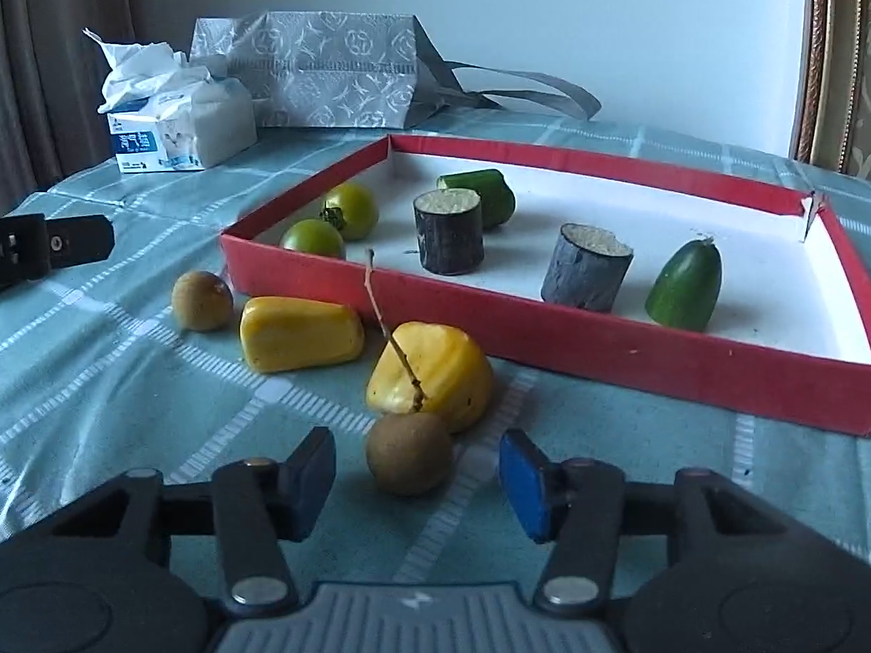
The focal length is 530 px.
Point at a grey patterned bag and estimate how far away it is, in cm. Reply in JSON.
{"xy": [310, 66], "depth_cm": 50.8}
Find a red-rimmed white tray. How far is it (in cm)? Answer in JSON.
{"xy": [820, 327], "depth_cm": 21.0}
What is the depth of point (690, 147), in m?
0.463
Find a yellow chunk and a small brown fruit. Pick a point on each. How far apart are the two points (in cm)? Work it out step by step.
Yellow chunk: pixel (285, 333), depth ≈ 20.5 cm
Small brown fruit: pixel (408, 448), depth ≈ 15.3 cm
Gap across the image ≈ 5.8 cm
Depth gap = 20.5 − 15.3 = 5.2 cm
Total distance = √(gap across the image² + depth gap²) = √(5.8² + 5.2²) = 7.8 cm
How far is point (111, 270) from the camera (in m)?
0.307
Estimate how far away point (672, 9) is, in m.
0.555
